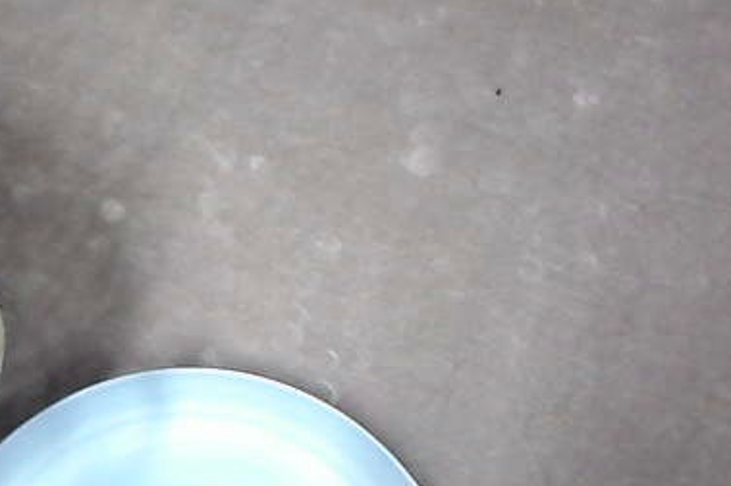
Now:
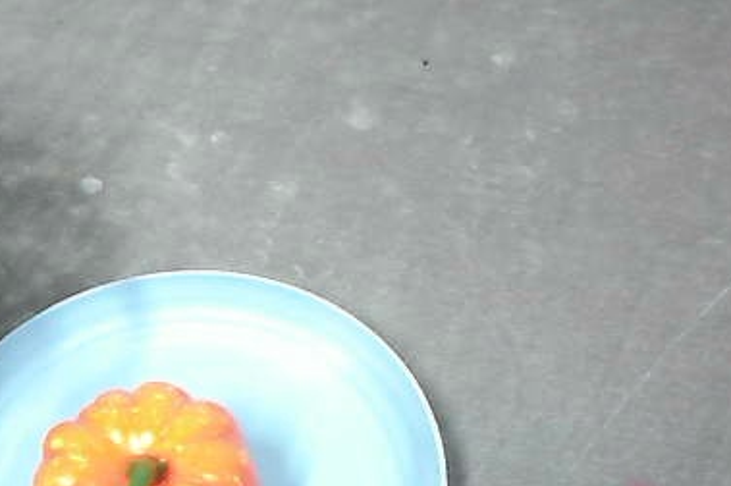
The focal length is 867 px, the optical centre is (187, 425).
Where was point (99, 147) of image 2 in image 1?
[123, 159]
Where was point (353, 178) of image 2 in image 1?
[404, 242]
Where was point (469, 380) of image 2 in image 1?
out of view
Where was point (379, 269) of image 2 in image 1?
[420, 367]
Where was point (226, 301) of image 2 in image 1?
[255, 404]
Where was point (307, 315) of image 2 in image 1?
[342, 437]
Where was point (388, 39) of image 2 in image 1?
[461, 52]
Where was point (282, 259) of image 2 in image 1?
[317, 340]
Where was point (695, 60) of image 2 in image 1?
out of view
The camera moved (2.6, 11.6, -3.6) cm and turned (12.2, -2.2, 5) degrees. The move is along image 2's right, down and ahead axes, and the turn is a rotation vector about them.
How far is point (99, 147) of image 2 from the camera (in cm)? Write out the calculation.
In image 1: (123, 159)
Lens distortion: small
Corrected for the turn = (123, 159) rotated by (-12.2, 2.2, -5) degrees = (144, 356)
Disparity in y = 356 - 147 = 209 px
Pixels from centre = 356 - 425 = -69 px
Depth = (focal length * move down - pixels from centre * move ahead) / disparity = (867 * 11.6 - (-69) * (-3.6)) / 209 = (10057.2 - 248.4) / 209 = 9808.8 / 209 = 46.9 cm
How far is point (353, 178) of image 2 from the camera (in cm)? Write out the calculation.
In image 1: (404, 242)
Lens distortion: small
Corrected for the turn = (404, 242) rotated by (-12.2, 2.2, -5) degrees = (426, 409)
Disparity in y = 409 - 178 = 231 px
Pixels from centre = 409 - 425 = -16 px
Depth = (focal length * move down - pixels from centre * move ahead) / disparity = (867 * 11.6 - (-16) * (-3.6)) / 231 = (10057.2 - 57.6) / 231 = 9999.6 / 231 = 43.3 cm
